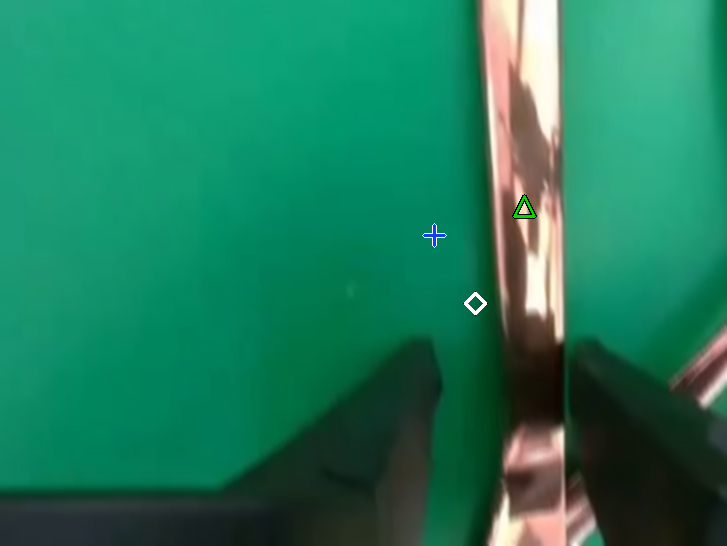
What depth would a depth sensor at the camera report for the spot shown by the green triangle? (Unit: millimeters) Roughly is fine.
89 mm.

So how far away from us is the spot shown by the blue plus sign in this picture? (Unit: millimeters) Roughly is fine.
91 mm.

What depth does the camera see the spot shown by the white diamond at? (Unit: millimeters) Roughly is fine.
93 mm.

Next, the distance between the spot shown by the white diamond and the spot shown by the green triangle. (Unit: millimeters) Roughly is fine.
17 mm.

